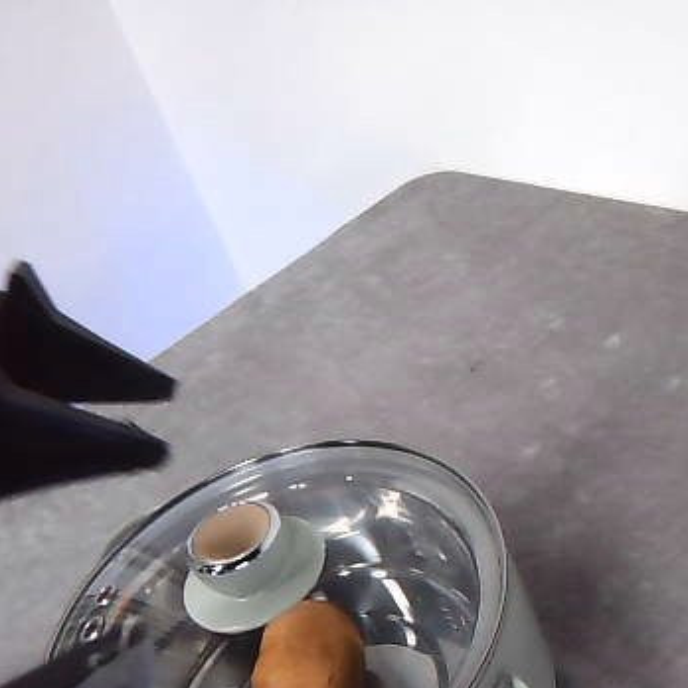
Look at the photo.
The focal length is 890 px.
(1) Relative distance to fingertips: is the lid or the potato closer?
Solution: Closest is the potato.
